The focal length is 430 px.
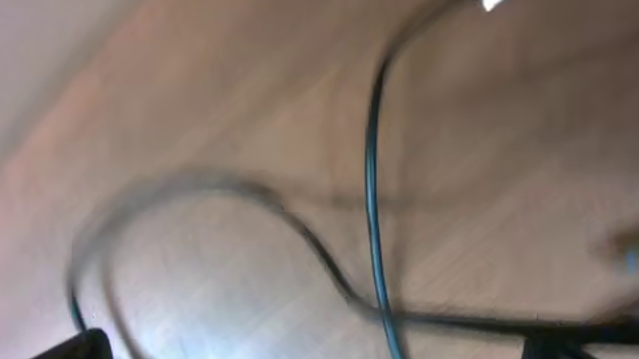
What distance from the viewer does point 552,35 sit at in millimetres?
220

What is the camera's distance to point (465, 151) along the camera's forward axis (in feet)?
0.738

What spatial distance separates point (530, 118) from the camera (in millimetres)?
218

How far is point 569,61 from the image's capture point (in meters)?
0.217

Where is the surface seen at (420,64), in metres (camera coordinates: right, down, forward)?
(0.055, -0.063, 0.237)

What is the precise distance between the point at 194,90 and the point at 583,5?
0.222 m

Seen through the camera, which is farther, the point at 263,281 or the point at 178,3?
the point at 178,3

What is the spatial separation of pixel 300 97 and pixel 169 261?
12.8 cm

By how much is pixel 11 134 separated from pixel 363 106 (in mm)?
251

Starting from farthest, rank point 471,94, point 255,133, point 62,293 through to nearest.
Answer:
point 62,293 → point 255,133 → point 471,94

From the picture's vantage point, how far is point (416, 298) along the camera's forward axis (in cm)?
22.2

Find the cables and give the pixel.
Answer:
(369, 156)

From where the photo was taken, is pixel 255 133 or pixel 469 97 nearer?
pixel 469 97

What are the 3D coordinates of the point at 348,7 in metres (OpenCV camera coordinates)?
(0.017, -0.100, 0.252)

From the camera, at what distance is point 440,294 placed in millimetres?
219

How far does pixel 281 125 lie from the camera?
0.254m

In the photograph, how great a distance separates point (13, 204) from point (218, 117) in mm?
167

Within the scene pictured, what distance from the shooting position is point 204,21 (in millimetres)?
277
